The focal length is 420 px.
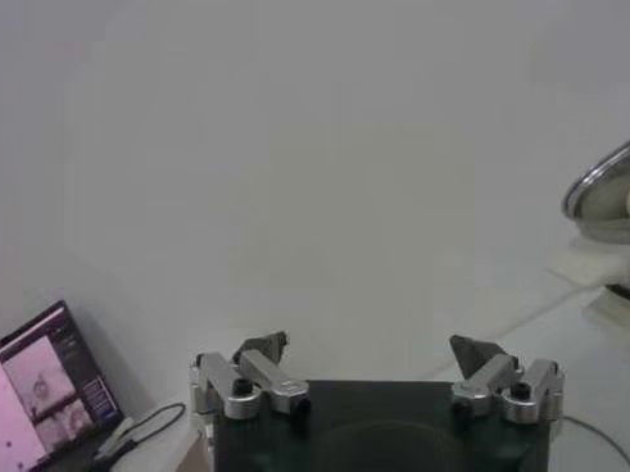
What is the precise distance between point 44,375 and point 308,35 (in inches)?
28.15

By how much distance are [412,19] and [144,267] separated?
0.588 metres

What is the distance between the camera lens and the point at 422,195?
25.79 inches

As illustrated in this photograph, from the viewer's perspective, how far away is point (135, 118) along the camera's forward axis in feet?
2.307

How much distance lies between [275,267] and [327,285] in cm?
9.2

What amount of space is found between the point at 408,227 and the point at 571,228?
0.843ft

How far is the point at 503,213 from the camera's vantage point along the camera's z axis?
641mm

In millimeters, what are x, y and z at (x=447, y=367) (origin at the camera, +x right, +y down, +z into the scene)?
(222, 220, 688)

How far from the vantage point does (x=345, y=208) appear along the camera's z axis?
67.7 centimetres

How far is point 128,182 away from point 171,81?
0.588 feet

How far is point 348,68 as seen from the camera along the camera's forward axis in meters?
0.639

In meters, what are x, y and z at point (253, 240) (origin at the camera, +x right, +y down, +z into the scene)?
(-0.100, 0.008, 0.709)

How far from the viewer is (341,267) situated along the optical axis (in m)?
0.695

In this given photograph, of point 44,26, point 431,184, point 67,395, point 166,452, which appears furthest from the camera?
point 67,395

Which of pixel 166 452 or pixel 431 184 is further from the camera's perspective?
pixel 431 184

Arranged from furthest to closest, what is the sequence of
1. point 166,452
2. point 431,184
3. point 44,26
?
point 44,26, point 431,184, point 166,452

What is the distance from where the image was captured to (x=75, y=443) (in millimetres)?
756

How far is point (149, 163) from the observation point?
2.338 ft

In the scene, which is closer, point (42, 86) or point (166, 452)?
point (166, 452)

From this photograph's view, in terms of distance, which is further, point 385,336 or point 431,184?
point 385,336

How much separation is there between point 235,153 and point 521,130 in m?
0.447

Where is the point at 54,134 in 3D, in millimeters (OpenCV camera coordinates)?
(-425, -167, 729)

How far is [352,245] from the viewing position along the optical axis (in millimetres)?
687
